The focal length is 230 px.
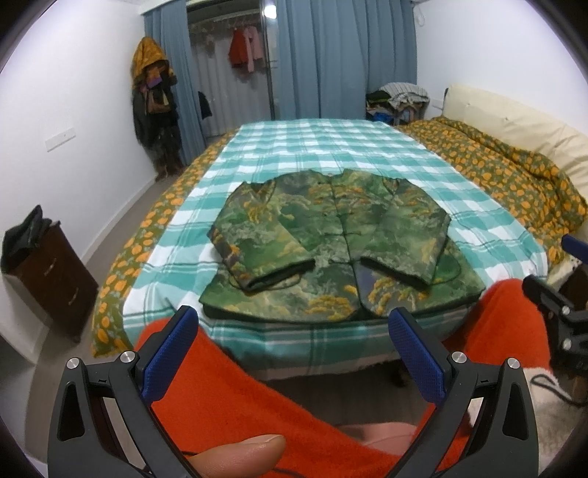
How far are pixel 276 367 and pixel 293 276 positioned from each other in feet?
0.570

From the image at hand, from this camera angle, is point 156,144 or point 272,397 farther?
point 156,144

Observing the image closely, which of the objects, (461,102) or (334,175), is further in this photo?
(461,102)

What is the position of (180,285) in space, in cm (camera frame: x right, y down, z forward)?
(-24.8, 9.3, 45.1)

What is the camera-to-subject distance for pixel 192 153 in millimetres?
2534

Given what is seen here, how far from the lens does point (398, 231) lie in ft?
1.526

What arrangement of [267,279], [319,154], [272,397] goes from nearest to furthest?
[272,397], [267,279], [319,154]

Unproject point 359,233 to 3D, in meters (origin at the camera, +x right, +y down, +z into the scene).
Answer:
(0.153, -0.023, 0.500)

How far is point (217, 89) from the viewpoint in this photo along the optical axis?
3.298 metres

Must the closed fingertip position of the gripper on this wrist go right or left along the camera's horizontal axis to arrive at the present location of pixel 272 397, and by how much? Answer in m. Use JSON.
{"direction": "left", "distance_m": 0.025}

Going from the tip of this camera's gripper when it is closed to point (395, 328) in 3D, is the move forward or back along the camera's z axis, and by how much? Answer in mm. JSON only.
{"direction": "back", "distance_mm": 28}

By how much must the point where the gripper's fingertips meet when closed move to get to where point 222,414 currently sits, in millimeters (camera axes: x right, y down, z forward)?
(-77, 153, 57)

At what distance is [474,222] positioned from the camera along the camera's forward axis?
0.561m

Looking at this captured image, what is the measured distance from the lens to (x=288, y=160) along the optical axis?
38.63 inches

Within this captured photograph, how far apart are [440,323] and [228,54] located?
4407 mm

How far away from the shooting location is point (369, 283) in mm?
380

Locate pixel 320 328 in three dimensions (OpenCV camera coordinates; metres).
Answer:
(0.046, 0.139, 0.352)

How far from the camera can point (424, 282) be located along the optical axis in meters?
0.374

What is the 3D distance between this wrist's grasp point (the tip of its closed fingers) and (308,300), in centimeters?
24.6

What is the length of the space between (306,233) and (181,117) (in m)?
2.622

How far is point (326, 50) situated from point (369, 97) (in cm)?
75.6

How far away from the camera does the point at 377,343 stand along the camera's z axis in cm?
36.0

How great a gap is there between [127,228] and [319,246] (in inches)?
77.52

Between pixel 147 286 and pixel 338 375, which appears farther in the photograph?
pixel 338 375

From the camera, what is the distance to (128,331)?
1.143ft

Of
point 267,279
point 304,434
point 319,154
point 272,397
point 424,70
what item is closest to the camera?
point 304,434

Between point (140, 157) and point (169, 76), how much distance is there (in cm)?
100.2
